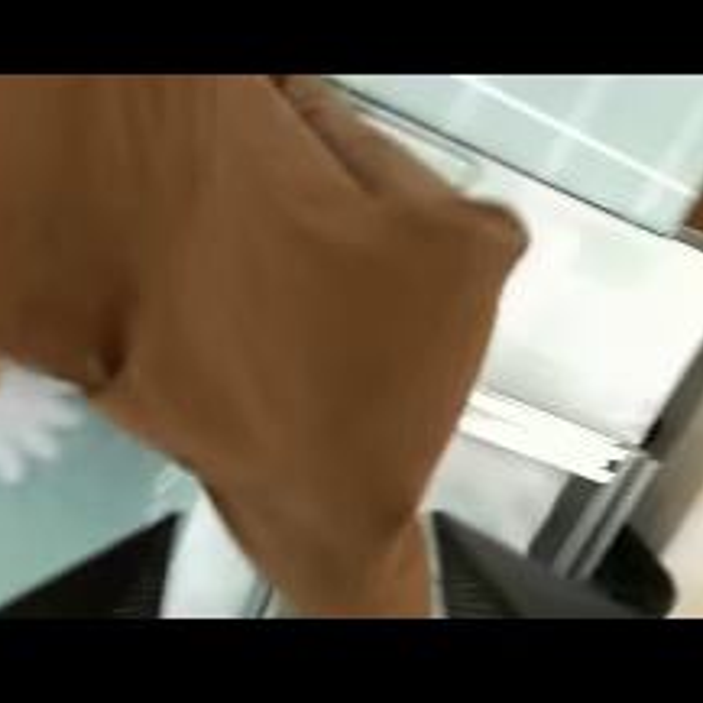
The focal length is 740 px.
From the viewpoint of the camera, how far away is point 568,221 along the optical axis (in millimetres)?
400

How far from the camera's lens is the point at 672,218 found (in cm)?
40.6

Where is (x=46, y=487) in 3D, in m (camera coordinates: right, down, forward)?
(-0.167, 0.075, 0.394)

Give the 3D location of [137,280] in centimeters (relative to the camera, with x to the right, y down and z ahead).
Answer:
(-10.6, -3.6, 36.4)

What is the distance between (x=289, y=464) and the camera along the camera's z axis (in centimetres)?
32.9

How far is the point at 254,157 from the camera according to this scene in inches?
13.58

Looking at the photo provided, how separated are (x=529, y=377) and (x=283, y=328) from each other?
6.13 inches

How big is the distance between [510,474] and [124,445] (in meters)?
0.22

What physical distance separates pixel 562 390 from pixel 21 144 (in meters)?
0.31

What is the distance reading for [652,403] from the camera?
0.43 meters

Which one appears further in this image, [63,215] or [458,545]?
[63,215]

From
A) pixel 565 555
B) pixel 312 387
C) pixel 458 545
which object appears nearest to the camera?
pixel 458 545

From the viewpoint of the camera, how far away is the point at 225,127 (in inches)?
13.96

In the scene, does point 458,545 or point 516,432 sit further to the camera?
point 516,432

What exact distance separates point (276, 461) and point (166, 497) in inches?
4.15

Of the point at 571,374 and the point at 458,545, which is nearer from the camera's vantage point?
the point at 458,545

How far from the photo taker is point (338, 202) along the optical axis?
333mm

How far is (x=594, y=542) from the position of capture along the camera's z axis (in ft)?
1.48

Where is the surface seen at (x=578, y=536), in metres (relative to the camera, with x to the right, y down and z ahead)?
(0.135, 0.110, 0.448)

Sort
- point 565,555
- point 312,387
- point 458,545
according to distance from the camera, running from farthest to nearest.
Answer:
point 565,555 → point 312,387 → point 458,545

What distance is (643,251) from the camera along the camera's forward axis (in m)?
0.41

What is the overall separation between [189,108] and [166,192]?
0.04 metres

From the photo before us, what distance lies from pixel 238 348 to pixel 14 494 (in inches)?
6.37
